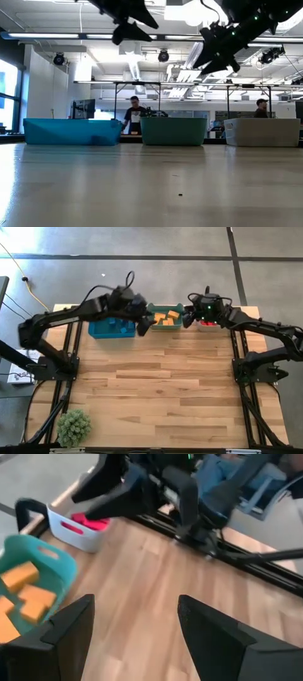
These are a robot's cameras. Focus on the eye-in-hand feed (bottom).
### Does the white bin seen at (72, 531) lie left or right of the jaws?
left

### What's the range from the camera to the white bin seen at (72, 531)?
450 millimeters

